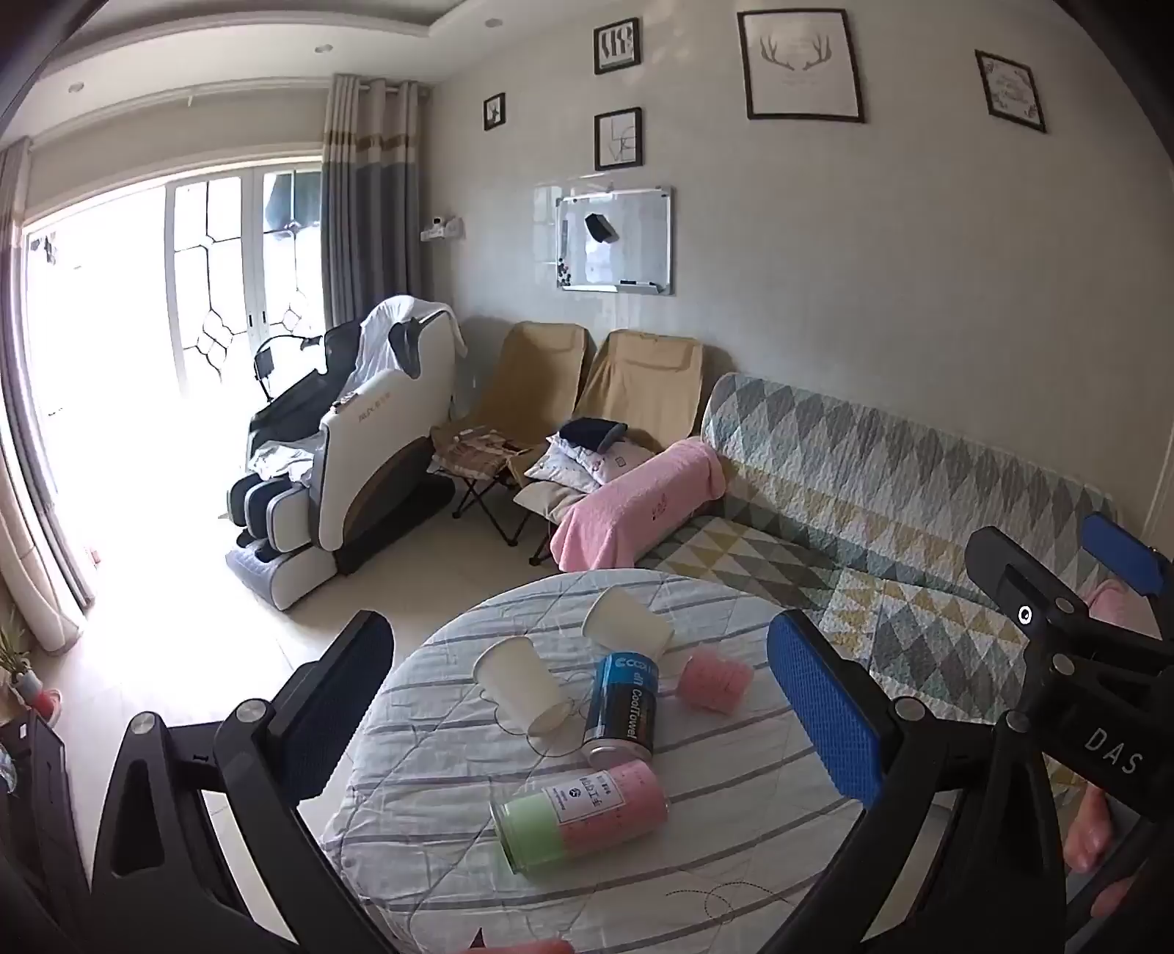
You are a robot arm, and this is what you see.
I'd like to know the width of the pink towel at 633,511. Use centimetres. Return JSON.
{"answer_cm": 21}
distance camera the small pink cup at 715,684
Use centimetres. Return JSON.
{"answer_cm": 40}
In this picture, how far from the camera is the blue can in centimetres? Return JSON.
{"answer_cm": 36}
